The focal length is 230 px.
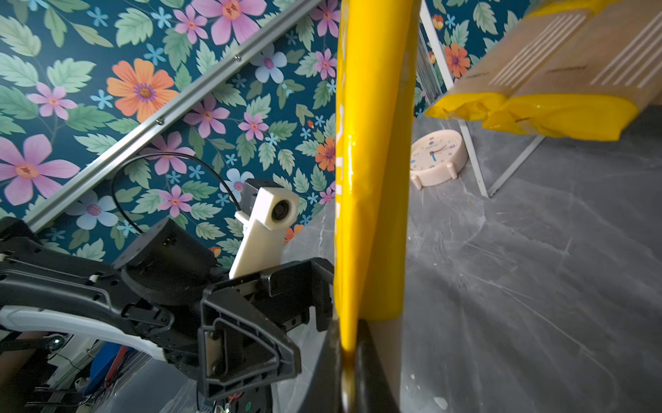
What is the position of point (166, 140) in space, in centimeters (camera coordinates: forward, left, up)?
(53.3, 41.7, 12.7)

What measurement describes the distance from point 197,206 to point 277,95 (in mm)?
341

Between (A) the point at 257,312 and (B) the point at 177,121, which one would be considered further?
(B) the point at 177,121

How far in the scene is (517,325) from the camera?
244 mm

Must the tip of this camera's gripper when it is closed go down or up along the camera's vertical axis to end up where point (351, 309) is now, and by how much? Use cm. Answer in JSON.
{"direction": "up", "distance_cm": 1.7}

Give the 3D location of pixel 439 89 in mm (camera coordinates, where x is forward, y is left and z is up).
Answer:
(743, -299, 329)

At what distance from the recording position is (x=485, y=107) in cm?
21.8

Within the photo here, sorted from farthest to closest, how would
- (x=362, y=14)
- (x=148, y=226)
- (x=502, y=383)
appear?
(x=148, y=226) → (x=502, y=383) → (x=362, y=14)

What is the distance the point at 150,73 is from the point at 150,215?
0.304 m

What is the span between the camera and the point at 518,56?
233mm

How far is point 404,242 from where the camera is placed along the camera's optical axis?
81mm

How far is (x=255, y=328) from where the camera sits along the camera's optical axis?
0.143m

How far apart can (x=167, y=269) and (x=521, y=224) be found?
1.360 feet

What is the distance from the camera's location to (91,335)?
0.275 metres

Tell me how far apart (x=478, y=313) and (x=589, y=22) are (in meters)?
0.288

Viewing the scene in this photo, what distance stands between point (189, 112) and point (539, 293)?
70.1 centimetres

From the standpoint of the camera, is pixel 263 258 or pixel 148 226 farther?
pixel 148 226

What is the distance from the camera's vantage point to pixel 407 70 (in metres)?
0.072

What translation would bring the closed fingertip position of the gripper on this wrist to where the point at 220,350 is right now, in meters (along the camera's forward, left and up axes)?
(0.066, 0.087, -0.048)

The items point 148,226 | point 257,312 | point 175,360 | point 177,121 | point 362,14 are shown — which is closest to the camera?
point 362,14

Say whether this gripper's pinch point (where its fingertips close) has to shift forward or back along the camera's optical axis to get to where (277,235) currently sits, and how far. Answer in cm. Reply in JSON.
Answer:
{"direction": "forward", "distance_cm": 12.6}

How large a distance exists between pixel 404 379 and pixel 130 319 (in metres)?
0.306

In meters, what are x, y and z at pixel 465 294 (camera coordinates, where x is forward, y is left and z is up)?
(0.294, -0.151, -0.114)

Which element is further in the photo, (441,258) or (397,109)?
(441,258)

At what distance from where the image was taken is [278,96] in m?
0.601

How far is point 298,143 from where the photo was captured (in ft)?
2.154

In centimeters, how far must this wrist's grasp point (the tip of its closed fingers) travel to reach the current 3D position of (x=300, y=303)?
15.9
